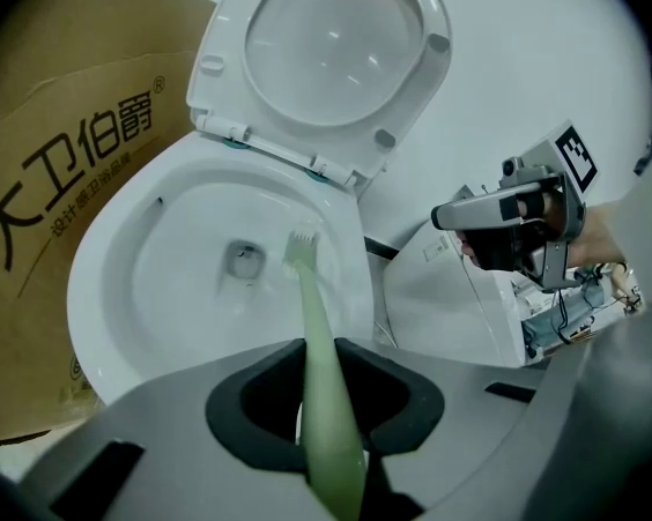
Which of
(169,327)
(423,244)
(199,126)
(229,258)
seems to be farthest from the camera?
(423,244)

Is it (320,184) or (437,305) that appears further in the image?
(437,305)

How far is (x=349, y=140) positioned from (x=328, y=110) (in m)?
0.060

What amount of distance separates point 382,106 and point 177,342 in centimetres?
44.7

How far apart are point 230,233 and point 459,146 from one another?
0.761 metres

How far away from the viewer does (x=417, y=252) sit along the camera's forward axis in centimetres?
67.4

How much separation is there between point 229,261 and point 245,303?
0.389 feet

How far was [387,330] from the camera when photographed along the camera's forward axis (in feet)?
2.390

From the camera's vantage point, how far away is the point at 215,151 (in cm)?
22.8

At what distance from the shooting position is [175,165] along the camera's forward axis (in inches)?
6.96

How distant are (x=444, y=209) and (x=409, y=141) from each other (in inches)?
19.78

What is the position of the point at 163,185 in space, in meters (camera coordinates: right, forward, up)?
(-0.213, 0.165, 0.098)

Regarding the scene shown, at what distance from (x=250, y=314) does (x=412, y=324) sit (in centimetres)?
60.8

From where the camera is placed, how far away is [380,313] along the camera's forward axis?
2.507 ft

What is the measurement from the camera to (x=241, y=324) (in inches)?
10.99

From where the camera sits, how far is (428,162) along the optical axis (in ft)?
1.724

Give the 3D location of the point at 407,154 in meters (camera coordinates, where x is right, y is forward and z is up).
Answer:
(0.280, 0.508, 0.357)

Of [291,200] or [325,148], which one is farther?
[291,200]

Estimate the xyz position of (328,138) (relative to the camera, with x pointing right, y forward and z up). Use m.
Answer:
(0.007, 0.255, 0.205)

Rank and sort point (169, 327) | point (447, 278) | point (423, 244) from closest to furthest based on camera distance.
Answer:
point (169, 327) < point (447, 278) < point (423, 244)

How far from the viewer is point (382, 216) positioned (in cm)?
74.1

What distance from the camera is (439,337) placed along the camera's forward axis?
0.524 meters

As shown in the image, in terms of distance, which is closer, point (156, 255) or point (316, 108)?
point (156, 255)
